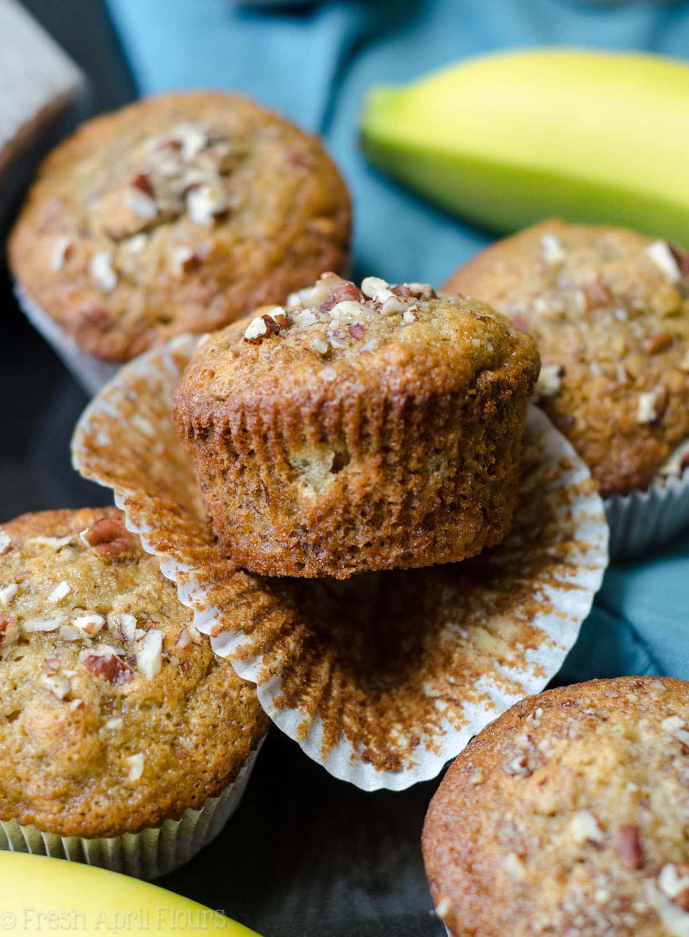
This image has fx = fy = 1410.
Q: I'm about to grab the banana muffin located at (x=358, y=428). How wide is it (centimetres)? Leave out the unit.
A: 6.4
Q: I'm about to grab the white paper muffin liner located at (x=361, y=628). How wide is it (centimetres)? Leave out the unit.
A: 10.8
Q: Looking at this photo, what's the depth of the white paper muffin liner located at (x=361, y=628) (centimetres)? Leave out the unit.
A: 30.3
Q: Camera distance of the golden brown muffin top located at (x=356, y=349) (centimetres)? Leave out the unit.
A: 26.0
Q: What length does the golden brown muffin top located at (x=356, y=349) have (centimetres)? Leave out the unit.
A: 6.3
